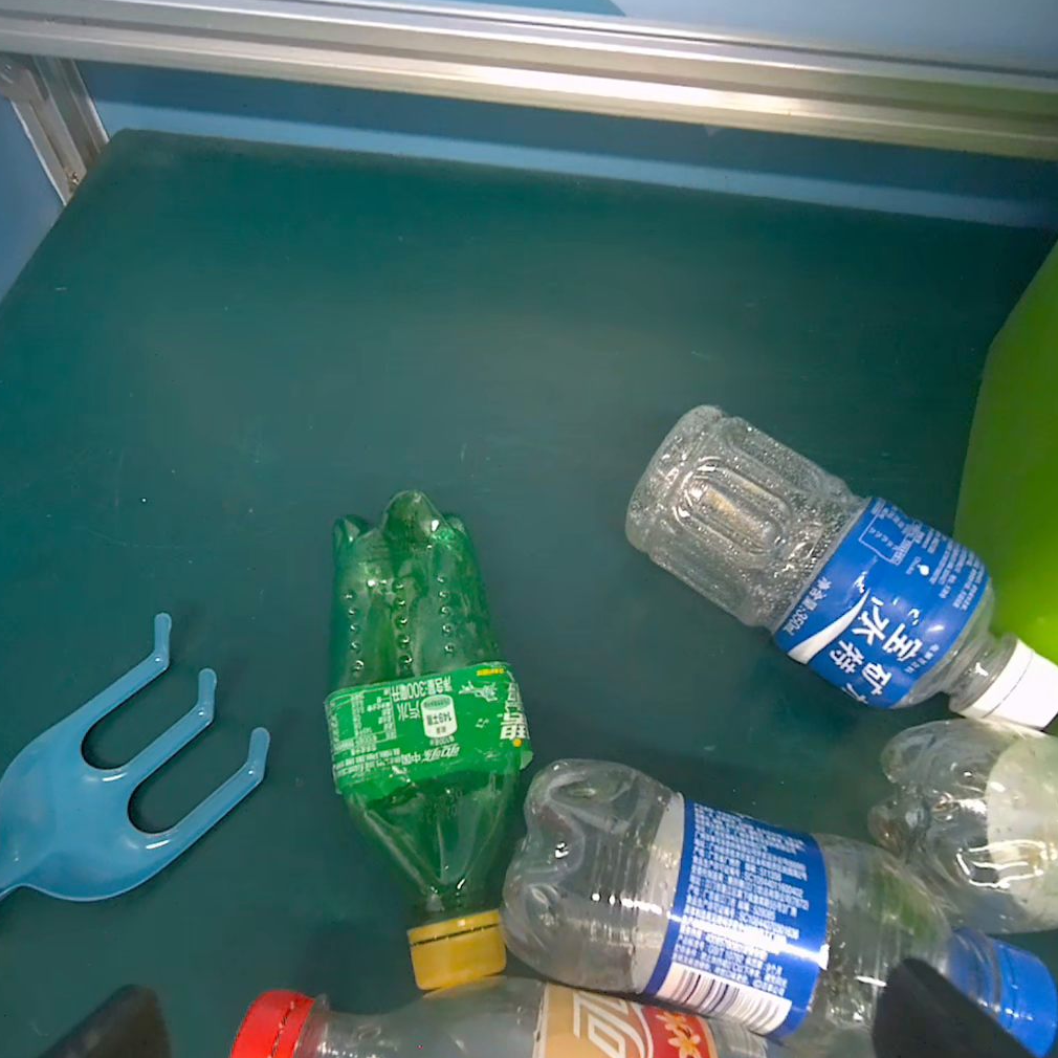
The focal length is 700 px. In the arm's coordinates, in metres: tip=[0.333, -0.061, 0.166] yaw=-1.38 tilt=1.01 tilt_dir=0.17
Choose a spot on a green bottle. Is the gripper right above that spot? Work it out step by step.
Green bottle: at (430, 733)
Going straight down, the gripper lands at: (490, 1032)
Gap right in the picture ≈ -0.020 m
Gap up in the picture ≈ 0.079 m
Picture right, in the arm's axes = (cos(yaw), sin(yaw)) = (cos(-1.38), sin(-1.38)) = (0.190, -0.982)
Picture up, in the arm's axes = (-sin(yaw), cos(yaw)) = (0.982, 0.190)
Move = gap right × picture right + gap up × picture up = -0.020 × (0.190, -0.982) + 0.079 × (0.982, 0.190) = (0.074, 0.035) m
New position = tip + move = (0.333, -0.061) + (0.074, 0.035) = (0.407, -0.026) m
Length of the move = √(0.074² + 0.035²) = 0.082 m
Lined up (within 0.02 m)? 0.082 ≥ 0.02, so no
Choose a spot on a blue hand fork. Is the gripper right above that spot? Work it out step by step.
Blue hand fork: at (73, 846)
Going straight down, the gripper lands at: (490, 1032)
Gap right in the picture ≈ -0.145 m
Gap up in the picture ≈ 0.053 m
Picture right, in the arm's axes = (cos(yaw), sin(yaw)) = (cos(-1.38), sin(-1.38)) = (0.190, -0.982)
Picture up, in the arm's axes = (-sin(yaw), cos(yaw)) = (0.982, 0.190)
Move = gap right × picture right + gap up × picture up = -0.145 × (0.190, -0.982) + 0.053 × (0.982, 0.190) = (0.024, 0.152) m
New position = tip + move = (0.333, -0.061) + (0.024, 0.152) = (0.357, 0.091) m
Length of the move = √(0.024² + 0.152²) = 0.154 m
Lined up (within 0.02 m)? 0.154 ≥ 0.02, so no
